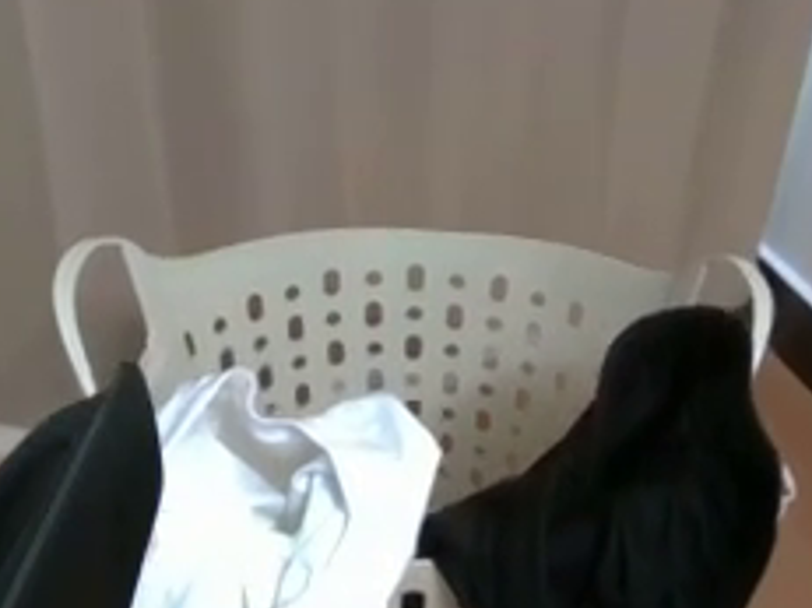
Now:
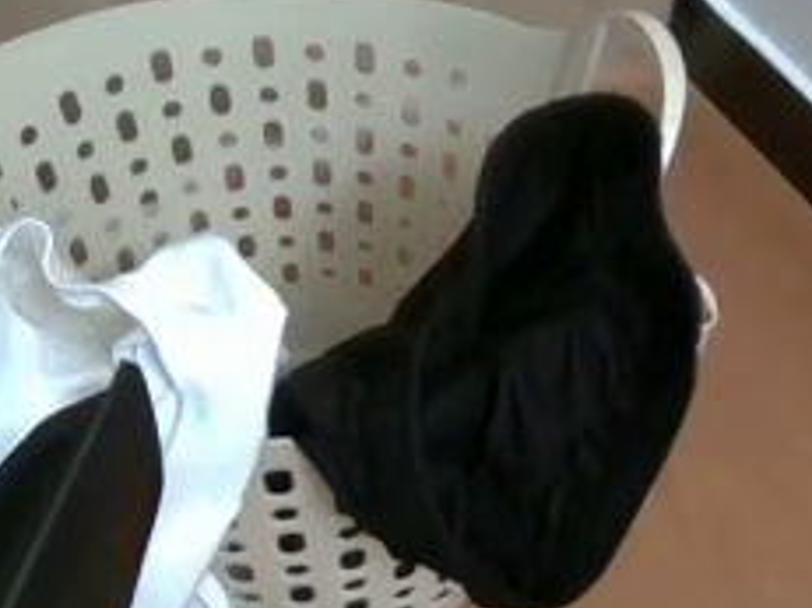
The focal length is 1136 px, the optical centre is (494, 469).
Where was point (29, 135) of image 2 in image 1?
[220, 325]
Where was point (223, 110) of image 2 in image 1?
[374, 323]
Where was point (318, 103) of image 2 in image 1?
[454, 323]
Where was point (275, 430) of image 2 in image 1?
[421, 552]
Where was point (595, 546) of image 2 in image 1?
out of view
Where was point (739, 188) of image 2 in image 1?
[807, 435]
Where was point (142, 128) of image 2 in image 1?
[307, 330]
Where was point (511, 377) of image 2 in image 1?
[621, 525]
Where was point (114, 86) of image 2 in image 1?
[291, 294]
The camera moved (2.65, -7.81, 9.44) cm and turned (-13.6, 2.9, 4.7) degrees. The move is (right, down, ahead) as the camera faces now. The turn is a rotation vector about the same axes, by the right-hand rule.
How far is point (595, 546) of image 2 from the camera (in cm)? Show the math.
Match in image 1: out of view, so can't triangulate
Depth by eye ≈ 50.5 cm
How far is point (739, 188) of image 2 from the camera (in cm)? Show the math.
Match in image 1: (807, 435)
Lens distortion: small
Without the rotation = (807, 435) rotated by (13.6, -2.9, -4.7) degrees = (741, 136)
Parallax in y = 136 − 188 = -52 px
Pixels from centre = 136 − 469 = -333 px
Depth = (focal length × move down − pixels from centre × move ahead) ÷ parallax = (1136 × (-7.81) − (-333) × 9.44) ÷ (-52) = (-8872.16 − (-3143.52)) ÷ (-52) = -5728.64 ÷ (-52) = 110.2 cm
